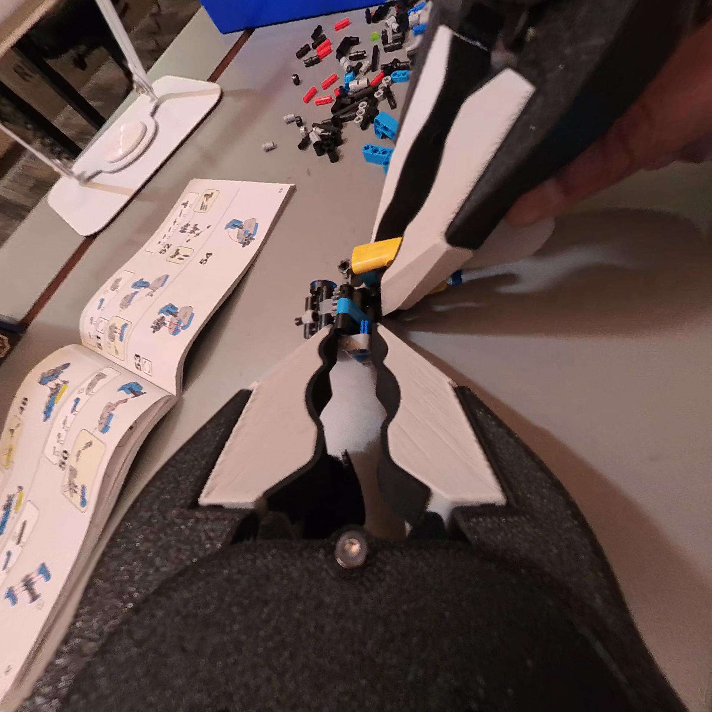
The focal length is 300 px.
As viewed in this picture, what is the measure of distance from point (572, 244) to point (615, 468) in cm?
10.9

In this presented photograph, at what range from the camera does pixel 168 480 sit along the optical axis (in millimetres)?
67

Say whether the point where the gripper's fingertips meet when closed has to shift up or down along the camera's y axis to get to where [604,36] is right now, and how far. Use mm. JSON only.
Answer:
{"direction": "up", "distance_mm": 44}

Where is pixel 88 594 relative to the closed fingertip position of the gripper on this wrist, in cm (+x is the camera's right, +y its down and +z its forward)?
(-4.4, 5.4, -10.3)

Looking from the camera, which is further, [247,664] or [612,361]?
[612,361]

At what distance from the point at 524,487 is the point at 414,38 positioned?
0.361 metres

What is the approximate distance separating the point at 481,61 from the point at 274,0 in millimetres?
397

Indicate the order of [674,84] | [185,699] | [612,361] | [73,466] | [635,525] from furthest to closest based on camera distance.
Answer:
[73,466] → [612,361] → [635,525] → [674,84] → [185,699]

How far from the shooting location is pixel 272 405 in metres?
0.087

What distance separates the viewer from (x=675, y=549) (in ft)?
0.350

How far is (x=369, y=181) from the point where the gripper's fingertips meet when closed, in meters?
0.131

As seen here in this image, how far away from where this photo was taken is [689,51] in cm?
6.9

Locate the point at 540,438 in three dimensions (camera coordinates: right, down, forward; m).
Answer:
(0.081, 0.036, 0.131)

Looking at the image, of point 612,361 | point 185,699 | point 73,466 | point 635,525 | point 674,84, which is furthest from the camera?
point 73,466

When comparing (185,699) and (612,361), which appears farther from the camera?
(612,361)

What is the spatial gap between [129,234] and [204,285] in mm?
149

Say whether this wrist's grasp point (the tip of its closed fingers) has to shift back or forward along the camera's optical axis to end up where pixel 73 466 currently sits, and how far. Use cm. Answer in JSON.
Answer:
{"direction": "forward", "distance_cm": 3.3}

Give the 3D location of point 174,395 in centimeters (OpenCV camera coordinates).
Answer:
(-12.2, 2.6, 20.0)

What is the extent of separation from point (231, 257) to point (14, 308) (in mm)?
277

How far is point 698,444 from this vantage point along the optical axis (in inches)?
4.51

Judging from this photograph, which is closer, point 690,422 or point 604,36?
point 604,36

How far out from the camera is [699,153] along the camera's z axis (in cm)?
10.9

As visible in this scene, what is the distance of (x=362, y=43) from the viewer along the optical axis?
281 millimetres

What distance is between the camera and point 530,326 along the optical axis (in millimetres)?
148

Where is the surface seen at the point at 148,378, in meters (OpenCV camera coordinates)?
(-0.148, 0.016, 0.213)

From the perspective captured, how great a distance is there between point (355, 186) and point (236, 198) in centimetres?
10.9

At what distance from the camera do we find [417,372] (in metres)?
0.102
